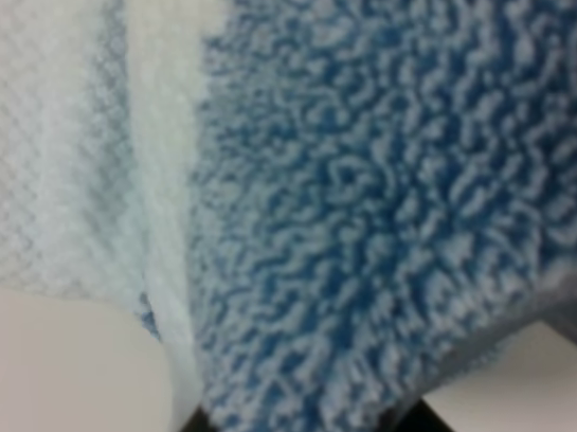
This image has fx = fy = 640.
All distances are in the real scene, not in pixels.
Prompt: For the log: distance between the point at (72, 333) and the point at (124, 421)?
Response: Somewhere around 4.9 cm.

Prompt: Is the point at (72, 333) less than 18 cm away from where the picture was taken? Write 1 for yes and 0 for no.
Response: 0

Prompt: I need to know: is the point at (568, 411) over 20 cm from the camera? Write 1 for yes and 0 for no.
Response: 1

Prompt: What's the range from the camera to the point at (36, 312)?
Response: Roughly 26.9 cm from the viewpoint.

Prompt: Depth reading at the point at (98, 345)?
Response: About 27.5 cm.

Prompt: Can you estimate how far the point at (149, 429) is from the point at (98, 345)?
Response: ~4.8 cm

